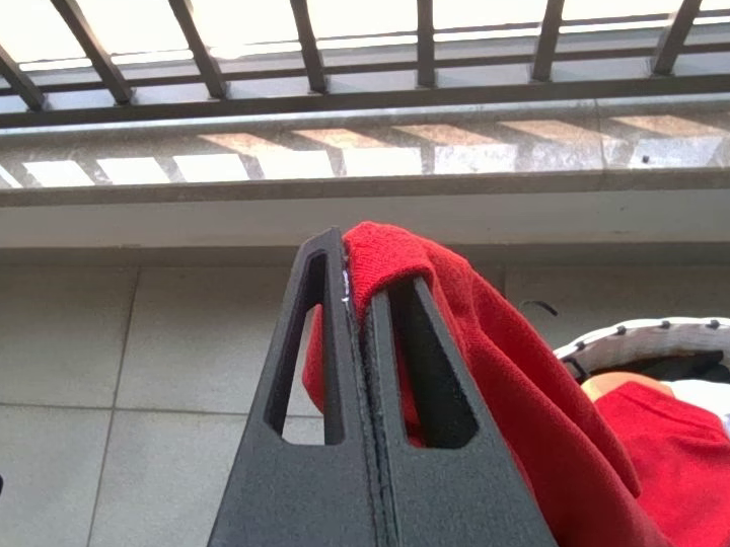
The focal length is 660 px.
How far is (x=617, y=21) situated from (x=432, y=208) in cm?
29.9

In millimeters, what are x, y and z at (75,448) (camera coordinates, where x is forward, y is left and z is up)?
(994, 460, -277)

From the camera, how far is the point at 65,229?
99.4 cm

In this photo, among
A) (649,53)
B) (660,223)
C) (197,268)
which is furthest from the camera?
(197,268)

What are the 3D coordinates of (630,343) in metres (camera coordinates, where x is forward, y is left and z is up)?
(0.658, -0.250, -0.067)

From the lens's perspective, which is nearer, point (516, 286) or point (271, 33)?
point (271, 33)

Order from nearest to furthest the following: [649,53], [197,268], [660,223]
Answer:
[649,53], [660,223], [197,268]

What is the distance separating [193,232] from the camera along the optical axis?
3.214ft

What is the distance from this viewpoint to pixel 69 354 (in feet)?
3.46

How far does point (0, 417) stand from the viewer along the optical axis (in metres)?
1.02

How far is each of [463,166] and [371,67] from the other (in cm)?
16.4

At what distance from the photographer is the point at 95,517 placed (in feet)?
3.12

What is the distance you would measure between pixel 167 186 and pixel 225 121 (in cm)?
11.6

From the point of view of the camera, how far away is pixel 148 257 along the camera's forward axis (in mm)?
1077

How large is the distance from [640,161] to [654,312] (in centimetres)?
30.2

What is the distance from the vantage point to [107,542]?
0.94 meters

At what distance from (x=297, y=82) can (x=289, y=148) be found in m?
0.08

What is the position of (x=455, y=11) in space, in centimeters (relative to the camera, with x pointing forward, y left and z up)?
(74.6, -9.8, 29.2)

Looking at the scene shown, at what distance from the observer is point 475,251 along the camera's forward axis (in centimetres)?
101.1

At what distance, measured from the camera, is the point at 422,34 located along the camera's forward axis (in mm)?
722

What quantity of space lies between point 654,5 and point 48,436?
102.1cm

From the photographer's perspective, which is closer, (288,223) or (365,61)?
(365,61)

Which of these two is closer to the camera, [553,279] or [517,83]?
[517,83]
